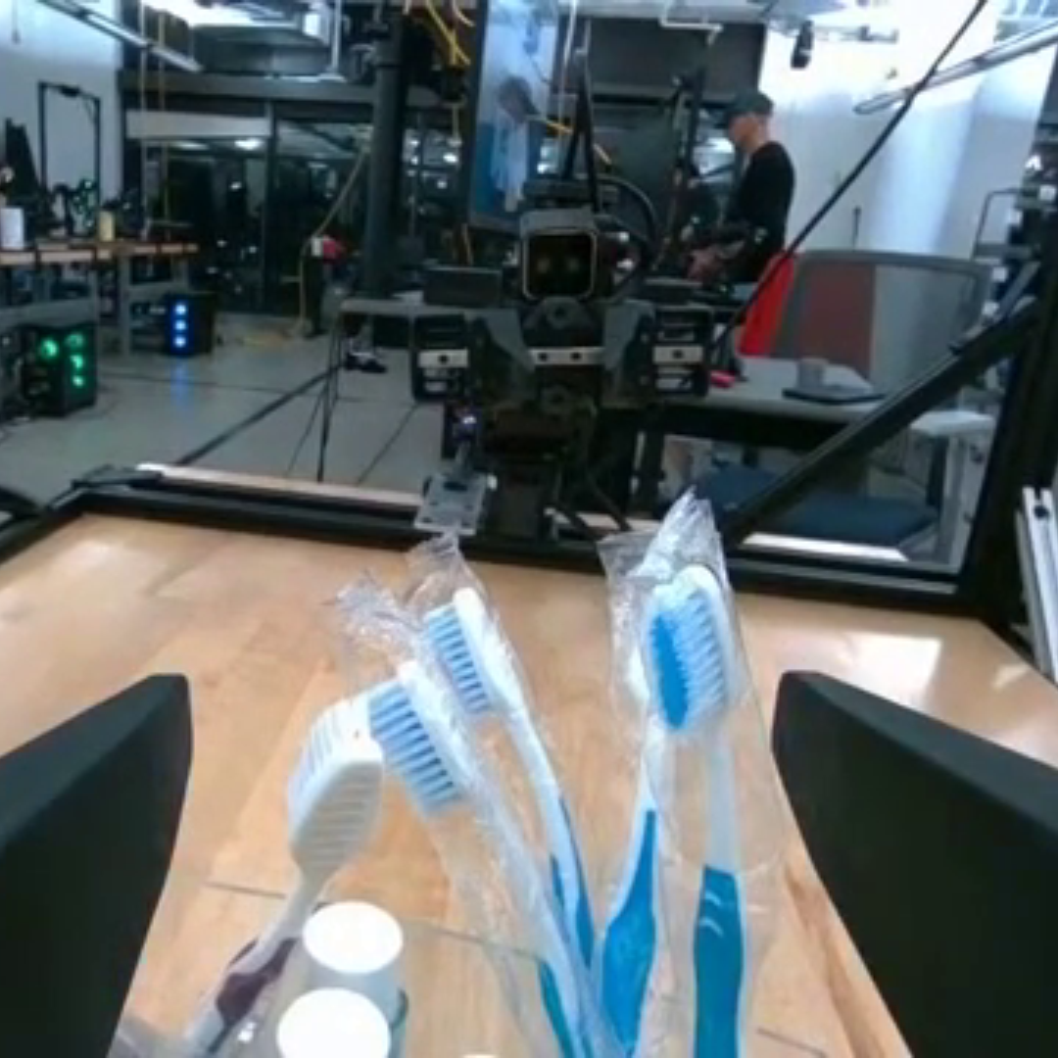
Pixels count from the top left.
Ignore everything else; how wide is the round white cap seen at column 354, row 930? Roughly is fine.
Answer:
The estimated width of the round white cap seen at column 354, row 930 is 2 centimetres.
